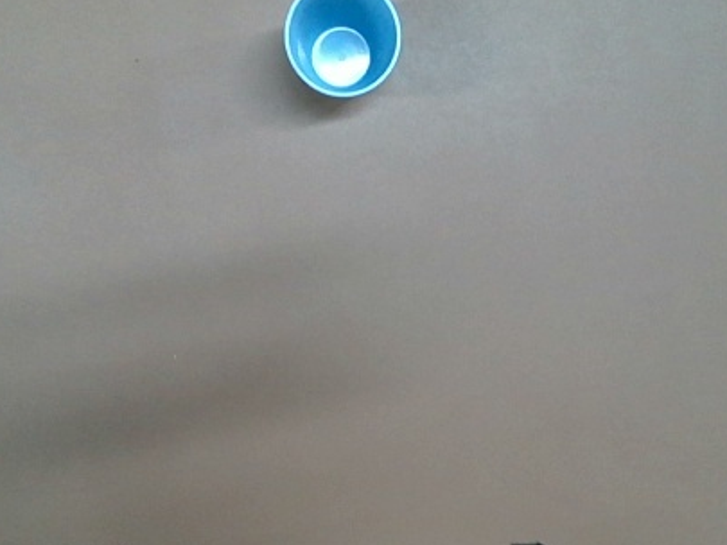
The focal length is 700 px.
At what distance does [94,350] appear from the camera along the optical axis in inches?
23.97

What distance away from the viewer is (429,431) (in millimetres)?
632

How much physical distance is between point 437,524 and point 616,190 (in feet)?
1.133

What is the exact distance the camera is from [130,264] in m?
0.597

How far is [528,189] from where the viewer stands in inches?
23.58

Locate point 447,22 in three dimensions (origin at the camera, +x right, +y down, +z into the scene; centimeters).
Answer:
(6.8, -20.4, 57.4)

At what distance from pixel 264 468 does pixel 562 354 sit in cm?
29.1

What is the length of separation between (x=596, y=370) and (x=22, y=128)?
0.540 m

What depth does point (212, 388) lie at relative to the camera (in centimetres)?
61.8

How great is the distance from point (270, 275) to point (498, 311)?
20.3 centimetres

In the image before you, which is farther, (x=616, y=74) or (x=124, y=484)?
(x=124, y=484)

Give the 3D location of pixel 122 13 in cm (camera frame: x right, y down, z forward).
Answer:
(-19.4, -20.9, 56.3)

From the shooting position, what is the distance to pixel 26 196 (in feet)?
1.918

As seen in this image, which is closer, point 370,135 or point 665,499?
point 370,135

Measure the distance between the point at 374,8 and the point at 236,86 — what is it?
0.451ft

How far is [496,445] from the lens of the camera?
63.7cm

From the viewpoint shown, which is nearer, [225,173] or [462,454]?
[225,173]

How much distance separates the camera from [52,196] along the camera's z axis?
0.585 m

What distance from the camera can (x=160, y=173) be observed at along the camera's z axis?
0.585m

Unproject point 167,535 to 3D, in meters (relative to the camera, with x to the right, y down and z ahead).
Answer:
(-0.185, 0.248, 0.641)

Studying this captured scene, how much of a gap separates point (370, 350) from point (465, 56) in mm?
262
